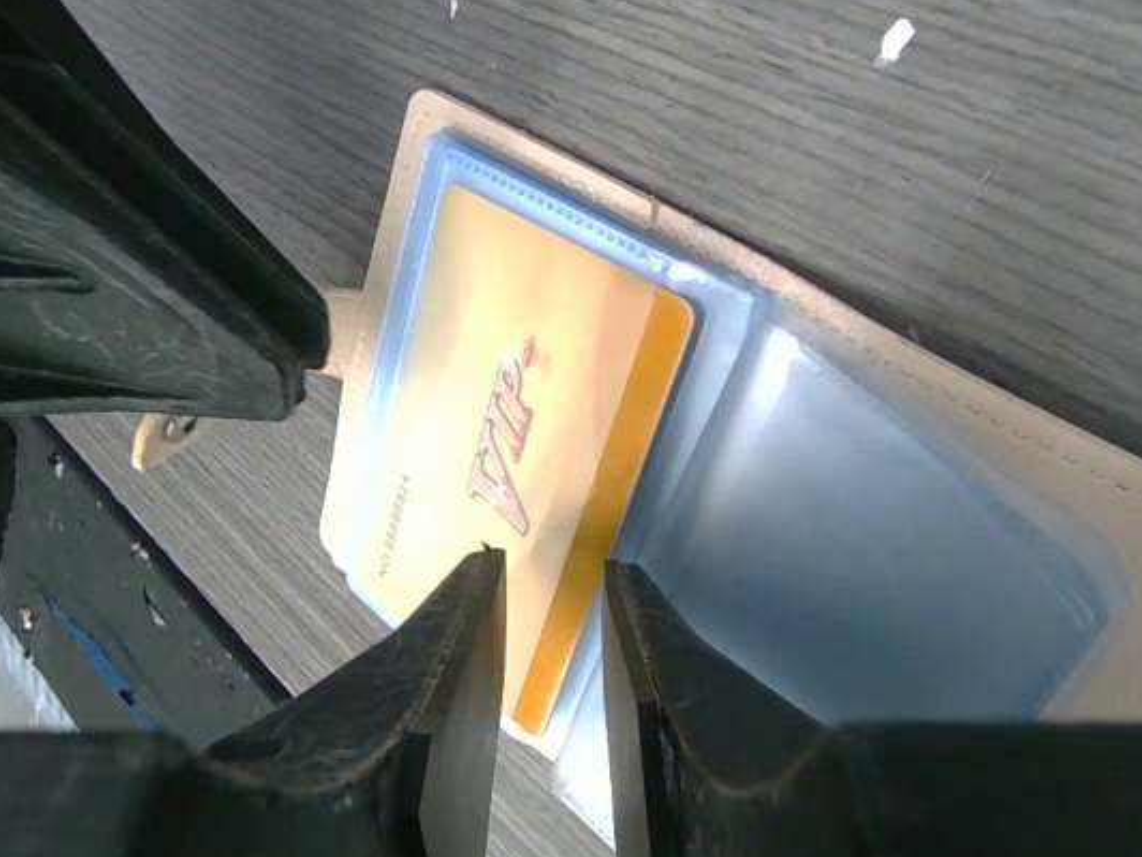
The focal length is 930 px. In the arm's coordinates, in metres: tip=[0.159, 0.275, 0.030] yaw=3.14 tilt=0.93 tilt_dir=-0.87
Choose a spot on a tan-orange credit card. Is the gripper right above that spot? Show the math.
Tan-orange credit card: at (509, 428)
Where the gripper would land: (574, 567)
Error right in the image ≈ -0.013 m
Error up in the image ≈ 0.022 m
Image right, in the arm's axes = (cos(yaw), sin(yaw)) = (cos(3.14), sin(3.14)) = (-1.000, 0.002)
Image up, in the arm's axes = (-sin(yaw), cos(yaw)) = (-0.002, -1.000)
Move = error right · image right + error up · image up = -0.013 · (-1.000, 0.002) + 0.022 · (-0.002, -1.000) = (0.013, -0.022) m
Goal = tip + move = (0.159, 0.275) + (0.013, -0.022) = (0.172, 0.253) m
Length of the move = √(0.013² + (-0.022)²) = 0.026 m
Lined up (within 0.02 m)? 0.026 ≥ 0.02, so no
